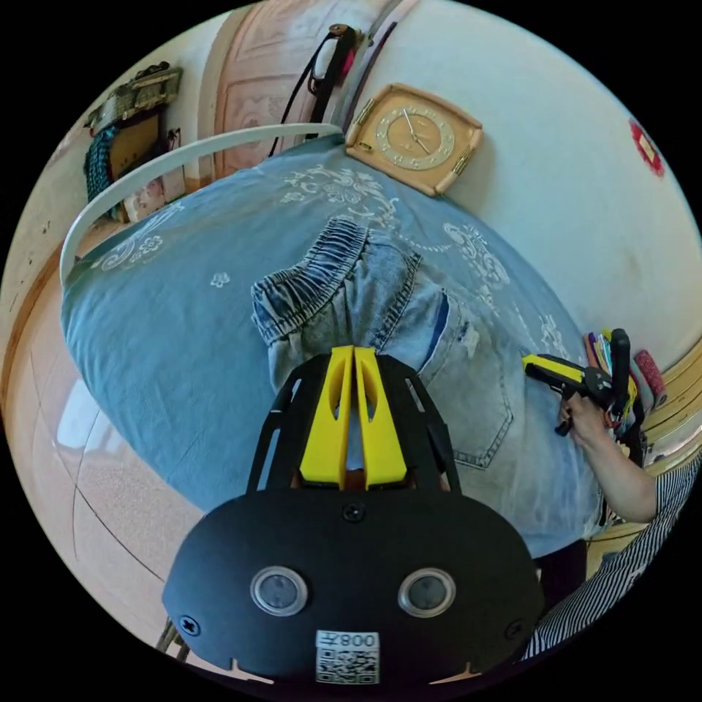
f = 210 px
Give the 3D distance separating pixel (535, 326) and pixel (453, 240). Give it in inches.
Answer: 16.1
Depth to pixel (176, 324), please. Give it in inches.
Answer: 8.2
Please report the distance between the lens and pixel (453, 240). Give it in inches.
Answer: 21.4
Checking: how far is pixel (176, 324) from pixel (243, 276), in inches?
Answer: 4.7
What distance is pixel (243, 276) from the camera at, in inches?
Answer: 10.6
